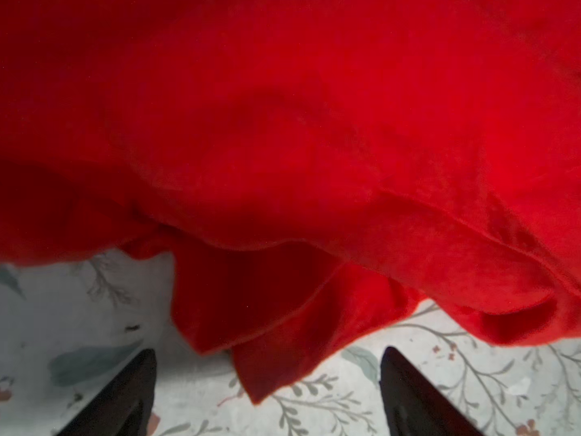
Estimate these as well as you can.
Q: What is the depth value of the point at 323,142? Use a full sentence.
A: The depth at the point at 323,142 is 80 millimetres.
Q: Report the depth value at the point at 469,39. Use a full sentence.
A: The point at 469,39 is at a depth of 91 millimetres.
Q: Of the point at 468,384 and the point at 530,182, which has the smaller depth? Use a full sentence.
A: The nearer to the camera, of the point at 468,384 and the point at 530,182, is the point at 530,182.
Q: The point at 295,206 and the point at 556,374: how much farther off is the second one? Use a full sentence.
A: From the viewpoint, the point at 556,374 is farther than the point at 295,206 by approximately 87 millimetres.
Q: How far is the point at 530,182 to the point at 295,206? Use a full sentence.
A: The point at 295,206 lies at a distance from the point at 530,182 of about 103 millimetres.
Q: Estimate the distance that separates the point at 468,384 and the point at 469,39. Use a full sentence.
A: The Euclidean distance from the point at 468,384 to the point at 469,39 measures 148 millimetres.
